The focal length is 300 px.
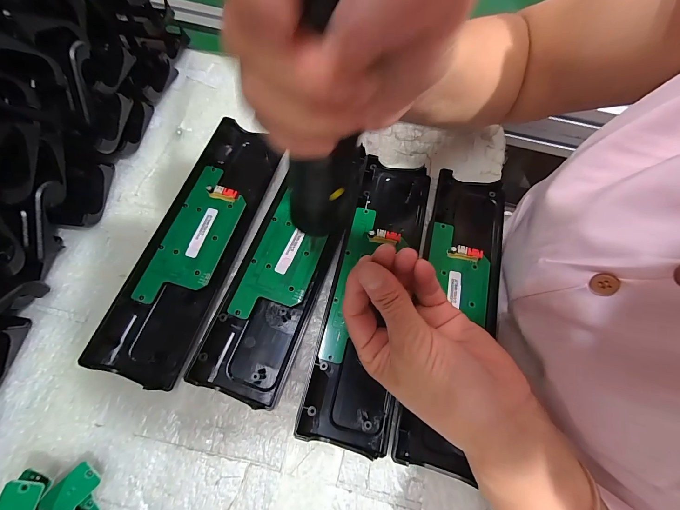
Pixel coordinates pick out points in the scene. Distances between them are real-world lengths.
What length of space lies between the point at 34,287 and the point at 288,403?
0.222 metres

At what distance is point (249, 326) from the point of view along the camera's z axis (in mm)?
244

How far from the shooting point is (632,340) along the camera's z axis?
0.137m

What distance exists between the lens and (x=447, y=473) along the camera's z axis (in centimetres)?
20.7

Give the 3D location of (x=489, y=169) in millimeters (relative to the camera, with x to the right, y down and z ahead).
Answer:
(159, -91, 317)

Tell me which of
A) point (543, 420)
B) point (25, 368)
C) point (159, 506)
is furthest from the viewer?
point (25, 368)

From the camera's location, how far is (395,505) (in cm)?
20.9

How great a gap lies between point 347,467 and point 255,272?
0.539ft

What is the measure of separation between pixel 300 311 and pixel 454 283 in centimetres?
13.4

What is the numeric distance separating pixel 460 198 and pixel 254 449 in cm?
28.3

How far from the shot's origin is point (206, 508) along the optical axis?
0.668ft

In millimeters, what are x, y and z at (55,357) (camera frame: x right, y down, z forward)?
(-226, 81, 236)

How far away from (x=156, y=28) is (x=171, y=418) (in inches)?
15.64

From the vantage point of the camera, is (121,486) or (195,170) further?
(195,170)

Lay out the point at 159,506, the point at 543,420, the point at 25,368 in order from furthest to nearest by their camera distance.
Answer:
the point at 25,368, the point at 159,506, the point at 543,420

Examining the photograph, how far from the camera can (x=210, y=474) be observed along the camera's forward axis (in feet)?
0.691

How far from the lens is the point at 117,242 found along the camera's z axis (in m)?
0.272

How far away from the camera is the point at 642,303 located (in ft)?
0.444

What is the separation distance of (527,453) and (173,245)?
0.936ft

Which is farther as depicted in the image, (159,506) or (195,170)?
(195,170)

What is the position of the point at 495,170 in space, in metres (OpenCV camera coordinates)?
(0.166, -0.091, 0.318)

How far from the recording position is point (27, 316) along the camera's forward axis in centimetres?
24.6
